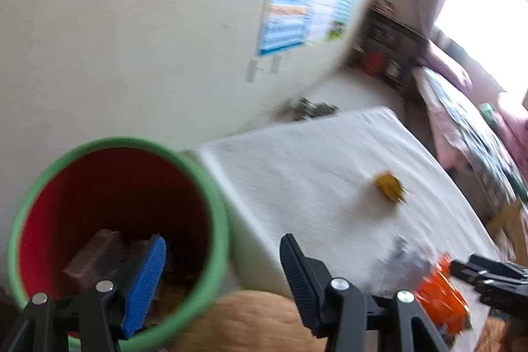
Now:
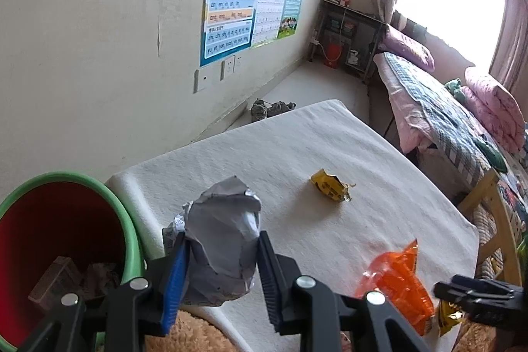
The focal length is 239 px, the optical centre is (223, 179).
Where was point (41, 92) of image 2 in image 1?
[103, 55]
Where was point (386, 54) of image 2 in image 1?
[426, 70]
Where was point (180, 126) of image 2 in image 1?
[230, 113]
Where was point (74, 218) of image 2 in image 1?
[133, 189]
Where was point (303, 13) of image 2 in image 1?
[351, 18]
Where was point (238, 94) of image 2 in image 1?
[284, 89]
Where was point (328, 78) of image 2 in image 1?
[367, 86]
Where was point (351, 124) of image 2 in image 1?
[403, 134]
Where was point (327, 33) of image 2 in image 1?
[370, 41]
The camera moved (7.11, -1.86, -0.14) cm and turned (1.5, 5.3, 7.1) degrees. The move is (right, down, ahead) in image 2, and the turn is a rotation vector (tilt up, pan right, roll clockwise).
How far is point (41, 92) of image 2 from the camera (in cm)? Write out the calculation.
Match in image 1: (103, 55)
Lens distortion: too large to triangulate
Depth: about 31.9 cm
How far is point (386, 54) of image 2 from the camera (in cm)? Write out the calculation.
Match in image 1: (426, 70)
Lens distortion: too large to triangulate
Depth: about 143.3 cm
